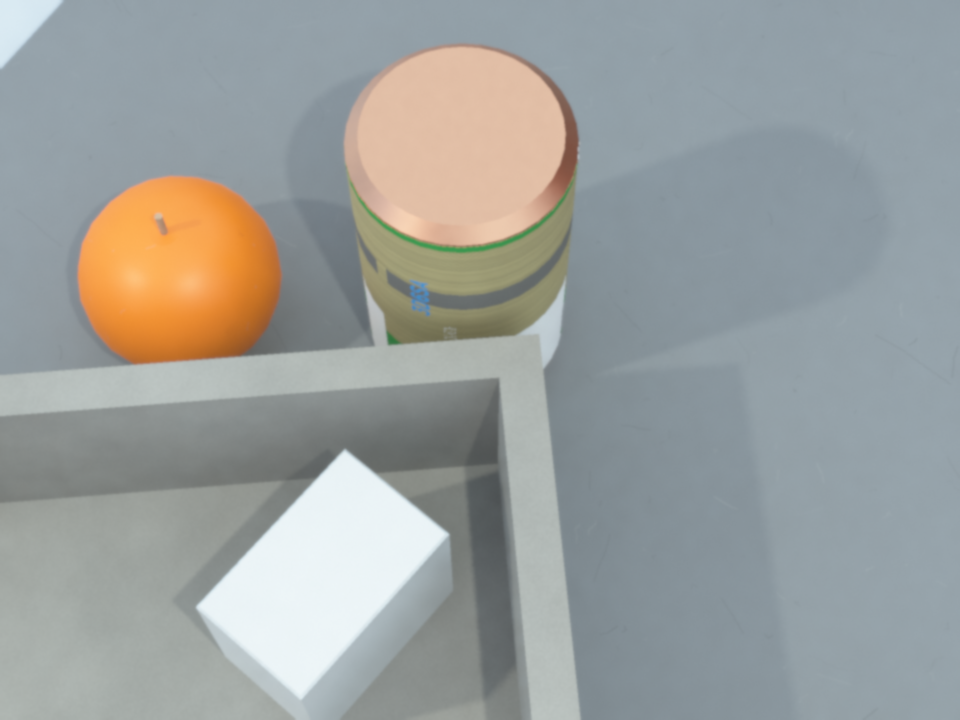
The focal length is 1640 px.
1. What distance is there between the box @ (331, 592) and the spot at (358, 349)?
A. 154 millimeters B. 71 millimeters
B.
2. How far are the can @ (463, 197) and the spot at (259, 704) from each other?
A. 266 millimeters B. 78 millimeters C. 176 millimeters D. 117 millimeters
C.
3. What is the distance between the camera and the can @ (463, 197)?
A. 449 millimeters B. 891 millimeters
A.
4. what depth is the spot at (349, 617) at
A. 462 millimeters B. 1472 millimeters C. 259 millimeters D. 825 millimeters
A.
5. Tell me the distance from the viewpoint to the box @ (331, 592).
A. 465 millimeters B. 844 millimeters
A.
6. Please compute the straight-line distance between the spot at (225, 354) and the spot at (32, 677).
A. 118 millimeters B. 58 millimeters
A.
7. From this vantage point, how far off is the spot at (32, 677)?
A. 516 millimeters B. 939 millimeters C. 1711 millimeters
A.
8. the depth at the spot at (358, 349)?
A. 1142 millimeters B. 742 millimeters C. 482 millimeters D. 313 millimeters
C.
